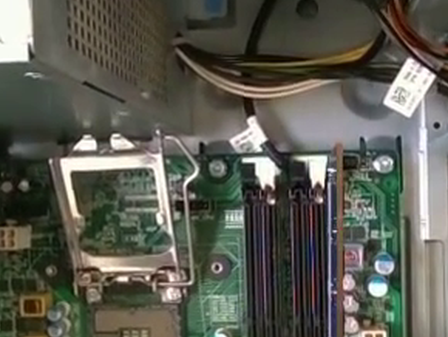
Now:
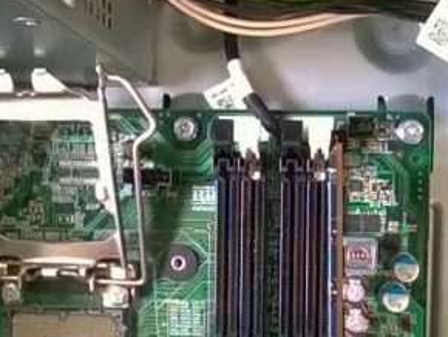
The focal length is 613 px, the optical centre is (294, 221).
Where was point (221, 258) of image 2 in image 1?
[249, 263]
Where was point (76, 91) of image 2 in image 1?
[140, 147]
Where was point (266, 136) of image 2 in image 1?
[278, 172]
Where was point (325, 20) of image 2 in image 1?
[317, 83]
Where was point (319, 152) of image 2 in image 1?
[317, 183]
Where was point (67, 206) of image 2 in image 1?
[131, 229]
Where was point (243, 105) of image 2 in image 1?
[259, 149]
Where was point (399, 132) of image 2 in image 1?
[375, 164]
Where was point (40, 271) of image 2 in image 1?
[116, 278]
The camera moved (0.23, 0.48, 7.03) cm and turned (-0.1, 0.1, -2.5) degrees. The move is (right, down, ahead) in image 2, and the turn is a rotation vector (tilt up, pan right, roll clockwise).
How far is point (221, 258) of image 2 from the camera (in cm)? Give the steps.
Match in image 1: (249, 263)
Lens distortion: small
Corrected for the turn = (249, 263) rotated by (0.1, -0.1, 2.5) degrees = (246, 260)
Parallax in x = 246 - 221 = 25 px
Pixels from centre = 246 - 294 = -48 px
Depth = (focal length * move right - pixels from centre * move ahead) / parallax = (613 * 0.23 - (-48) * 7.03) / 25 = (140.99 - (-337.44)) / 25 = 478.43 / 25 = 19.1 cm
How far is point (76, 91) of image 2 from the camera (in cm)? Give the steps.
Match in image 1: (140, 147)
Lens distortion: small
Corrected for the turn = (140, 147) rotated by (0.1, -0.1, 2.5) degrees = (142, 139)
Parallax in x = 142 - 76 = 66 px
Pixels from centre = 142 - 294 = -152 px
Depth = (focal length * move right - pixels from centre * move ahead) / parallax = (613 * 0.23 - (-152) * 7.03) / 66 = (140.99 - (-1068.56)) / 66 = 1209.55 / 66 = 18.3 cm
